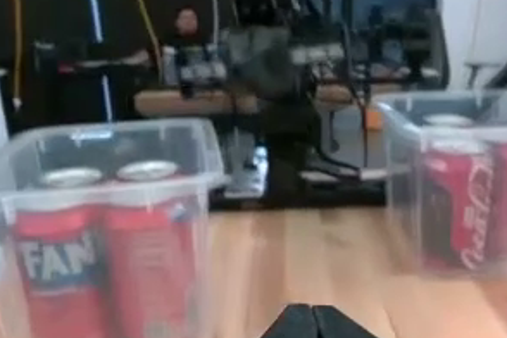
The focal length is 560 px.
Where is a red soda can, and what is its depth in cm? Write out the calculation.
Position in the image: (150, 214)
Edge pixels: (111, 256), (194, 256)
Size in the image = 194 - 111 = 83 px
True size ≈ 5.8 cm
Distance from the camera = focal length * true size / size in the image = 560 * 5.8 / 83 = 39.1 cm
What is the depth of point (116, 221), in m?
0.379
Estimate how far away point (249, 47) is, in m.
0.542
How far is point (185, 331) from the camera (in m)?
0.432
